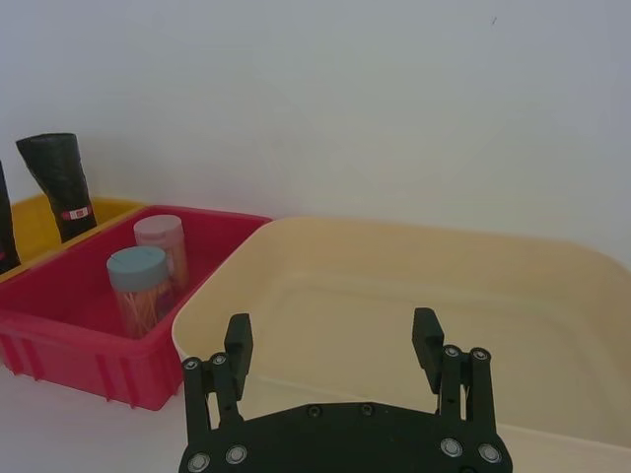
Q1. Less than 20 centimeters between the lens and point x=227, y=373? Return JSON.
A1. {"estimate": true}

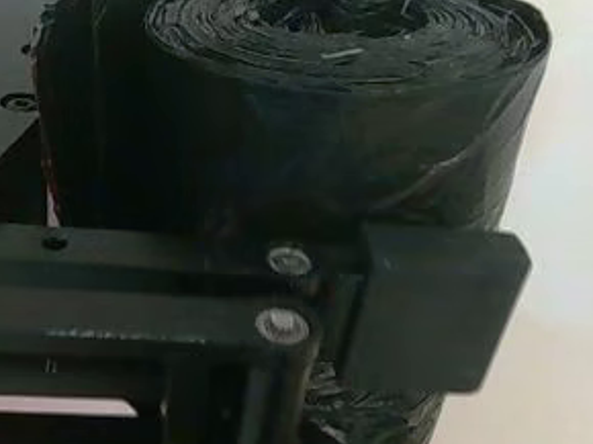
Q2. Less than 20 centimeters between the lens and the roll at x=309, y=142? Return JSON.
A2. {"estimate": true}

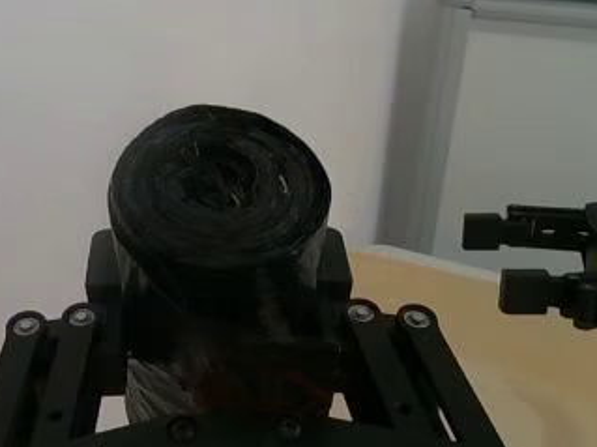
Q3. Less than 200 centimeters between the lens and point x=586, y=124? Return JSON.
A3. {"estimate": true}

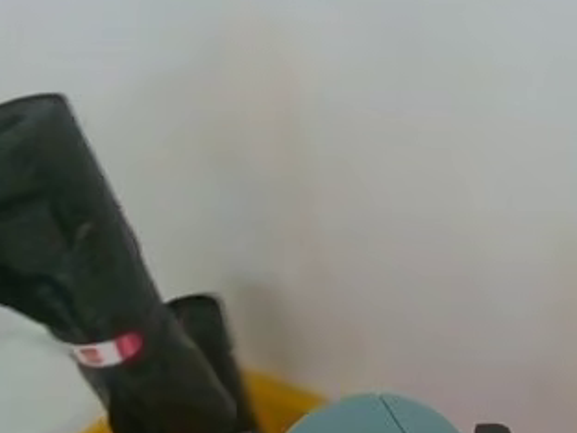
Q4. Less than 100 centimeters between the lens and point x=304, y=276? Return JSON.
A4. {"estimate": true}

